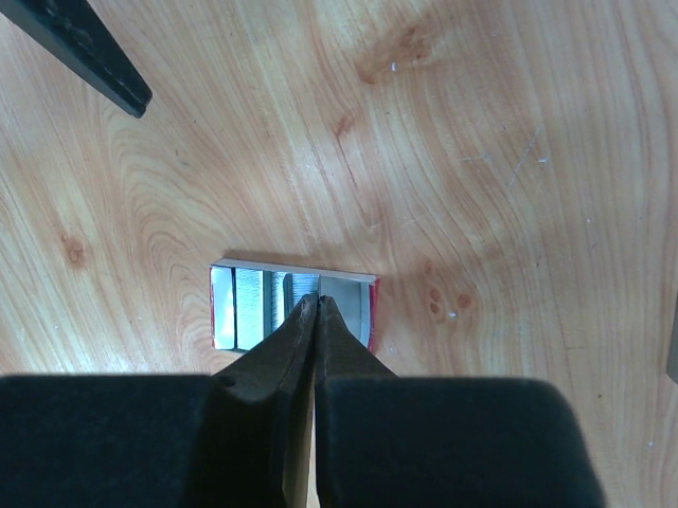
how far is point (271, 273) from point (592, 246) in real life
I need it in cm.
11.6 centimetres
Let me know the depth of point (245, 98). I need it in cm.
15.7 centimetres
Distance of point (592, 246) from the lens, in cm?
14.0 centimetres
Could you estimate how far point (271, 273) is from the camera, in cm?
16.4 centimetres
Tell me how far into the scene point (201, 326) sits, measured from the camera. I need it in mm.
187 millimetres
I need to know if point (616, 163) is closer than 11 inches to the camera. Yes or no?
yes
